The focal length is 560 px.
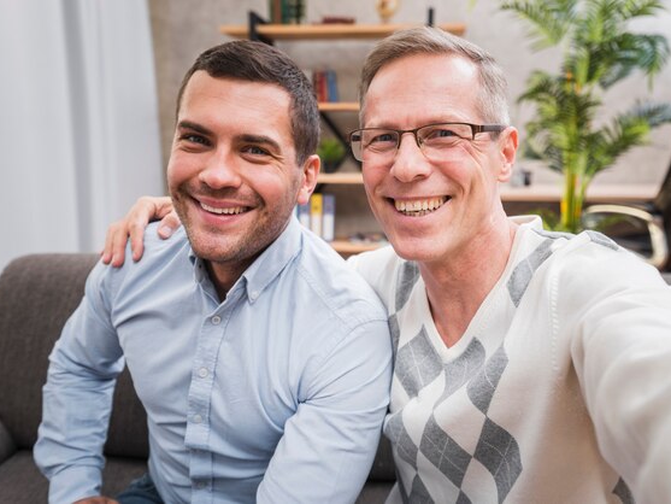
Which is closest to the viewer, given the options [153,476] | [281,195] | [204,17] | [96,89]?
[281,195]

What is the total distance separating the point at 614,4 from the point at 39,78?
2.54 meters

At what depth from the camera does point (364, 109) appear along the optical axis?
97cm

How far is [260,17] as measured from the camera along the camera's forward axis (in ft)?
11.6

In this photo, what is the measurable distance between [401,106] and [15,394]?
1240 mm

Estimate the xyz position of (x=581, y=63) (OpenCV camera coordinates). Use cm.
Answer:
(106, -81, 240)

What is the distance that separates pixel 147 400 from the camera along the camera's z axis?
3.55 ft

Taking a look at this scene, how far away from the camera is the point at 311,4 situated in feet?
12.1

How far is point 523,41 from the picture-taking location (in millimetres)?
3572

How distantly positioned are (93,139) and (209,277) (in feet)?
7.43

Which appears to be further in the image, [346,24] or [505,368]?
[346,24]

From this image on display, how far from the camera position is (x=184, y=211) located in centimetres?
102

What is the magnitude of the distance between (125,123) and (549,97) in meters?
2.38

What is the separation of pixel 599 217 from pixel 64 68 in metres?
2.71

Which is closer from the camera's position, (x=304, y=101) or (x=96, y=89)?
(x=304, y=101)

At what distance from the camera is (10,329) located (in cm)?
146

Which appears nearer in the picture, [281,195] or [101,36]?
[281,195]

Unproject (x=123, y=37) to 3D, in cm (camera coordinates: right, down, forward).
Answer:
(-122, -123, 327)

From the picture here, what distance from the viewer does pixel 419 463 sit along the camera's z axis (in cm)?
88

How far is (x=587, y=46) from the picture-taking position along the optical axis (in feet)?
7.77

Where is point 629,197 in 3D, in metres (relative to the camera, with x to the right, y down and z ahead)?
(1.63, -0.30, 3.08)

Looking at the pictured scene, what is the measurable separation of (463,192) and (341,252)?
8.69ft

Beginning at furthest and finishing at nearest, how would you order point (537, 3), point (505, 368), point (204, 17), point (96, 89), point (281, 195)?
1. point (204, 17)
2. point (96, 89)
3. point (537, 3)
4. point (281, 195)
5. point (505, 368)
